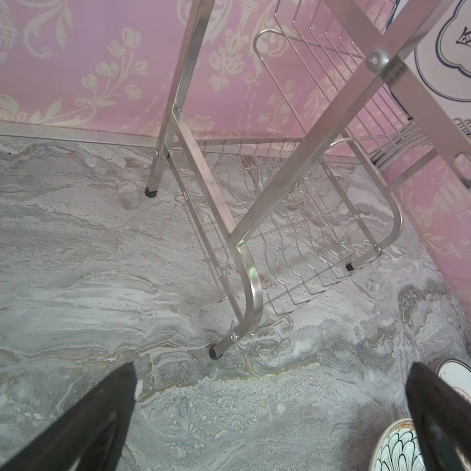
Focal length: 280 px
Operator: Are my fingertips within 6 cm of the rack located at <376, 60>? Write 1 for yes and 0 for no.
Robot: 0
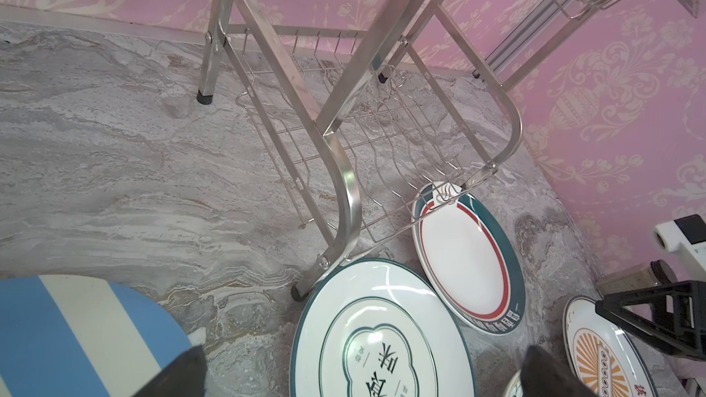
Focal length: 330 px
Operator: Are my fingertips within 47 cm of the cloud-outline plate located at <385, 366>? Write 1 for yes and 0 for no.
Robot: 1
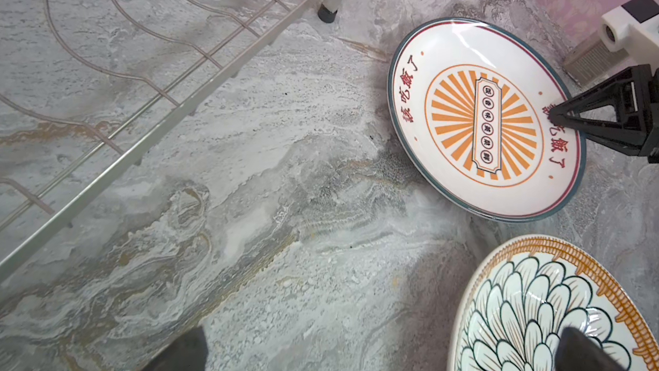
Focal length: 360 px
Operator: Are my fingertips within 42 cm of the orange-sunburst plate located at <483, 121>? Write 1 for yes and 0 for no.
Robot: 1
